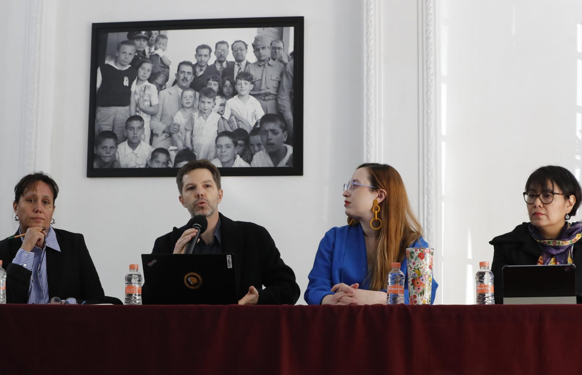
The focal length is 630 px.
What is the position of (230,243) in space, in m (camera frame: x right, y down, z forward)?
(-0.29, 0.27, 2.97)

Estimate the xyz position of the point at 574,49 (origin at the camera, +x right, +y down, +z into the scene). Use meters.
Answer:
(1.74, -0.85, 3.85)

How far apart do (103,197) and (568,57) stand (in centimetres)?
306

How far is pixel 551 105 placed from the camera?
12.6 feet

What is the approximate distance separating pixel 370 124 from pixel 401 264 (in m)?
1.44

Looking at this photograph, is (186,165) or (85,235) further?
(85,235)

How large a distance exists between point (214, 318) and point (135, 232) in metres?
2.35

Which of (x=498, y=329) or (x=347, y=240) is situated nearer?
(x=498, y=329)

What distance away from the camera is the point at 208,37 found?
4078 millimetres

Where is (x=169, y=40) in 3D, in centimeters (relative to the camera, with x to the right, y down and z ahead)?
(-79, -96, 410)

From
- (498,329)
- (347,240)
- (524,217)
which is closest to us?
(498,329)

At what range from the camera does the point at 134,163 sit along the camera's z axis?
403 centimetres

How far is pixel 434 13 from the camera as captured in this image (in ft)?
12.7

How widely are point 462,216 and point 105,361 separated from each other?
259cm

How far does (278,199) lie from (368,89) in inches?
34.7

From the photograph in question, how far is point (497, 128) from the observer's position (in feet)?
12.7

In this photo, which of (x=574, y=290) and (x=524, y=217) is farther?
(x=524, y=217)

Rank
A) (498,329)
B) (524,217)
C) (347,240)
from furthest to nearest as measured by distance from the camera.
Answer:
1. (524,217)
2. (347,240)
3. (498,329)

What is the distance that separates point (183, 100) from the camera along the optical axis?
4.03 metres

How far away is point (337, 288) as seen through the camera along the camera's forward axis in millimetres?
2463

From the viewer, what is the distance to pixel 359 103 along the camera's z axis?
3.93m

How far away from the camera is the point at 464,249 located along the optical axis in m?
3.81

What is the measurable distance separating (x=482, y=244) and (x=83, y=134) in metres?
2.64
